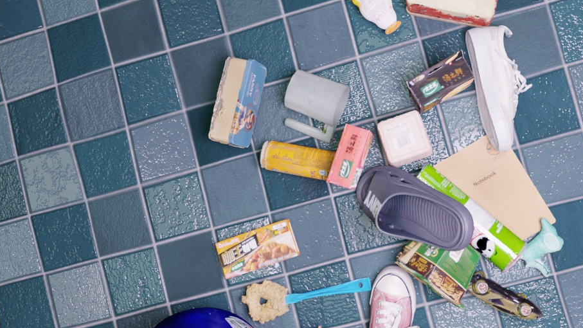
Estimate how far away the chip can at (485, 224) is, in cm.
109.2
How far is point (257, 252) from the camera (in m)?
1.15
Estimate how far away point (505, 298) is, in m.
1.07
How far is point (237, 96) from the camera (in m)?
1.12
